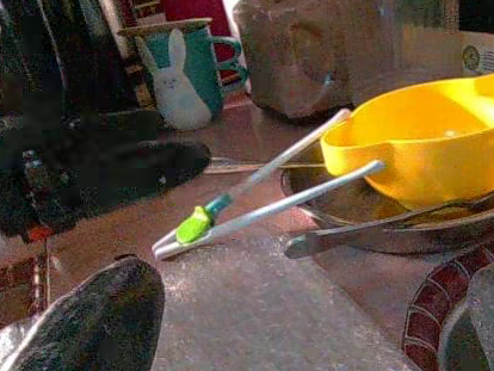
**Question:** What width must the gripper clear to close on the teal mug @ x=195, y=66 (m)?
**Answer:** 0.105 meters.

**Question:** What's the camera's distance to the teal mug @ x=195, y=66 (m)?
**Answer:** 0.485 meters.

